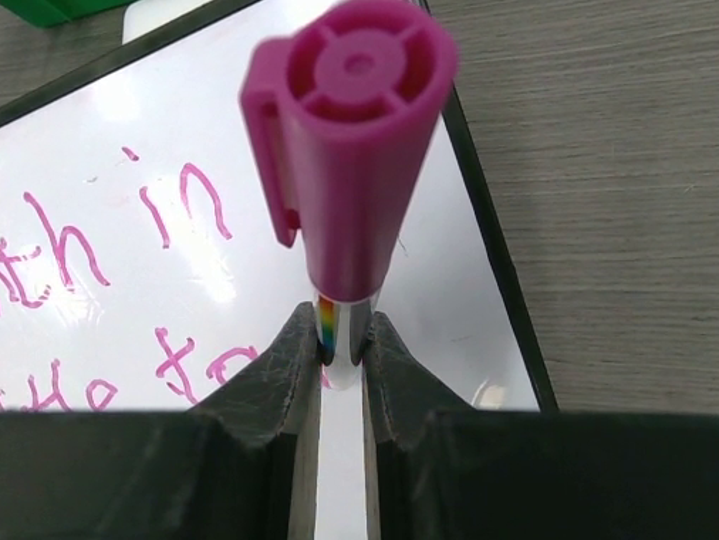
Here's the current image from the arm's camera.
Which is closer: point (x=672, y=444), point (x=606, y=182)?
=> point (x=672, y=444)
I want the one farther from the camera, point (x=46, y=355) or point (x=419, y=186).
=> point (x=46, y=355)
Distance from camera: which is greater, point (x=178, y=36) or point (x=492, y=58)?
=> point (x=492, y=58)
Compute the depth of point (x=499, y=357) in camera coordinates. I need it in metres. Leave out the unit.
=> 0.177
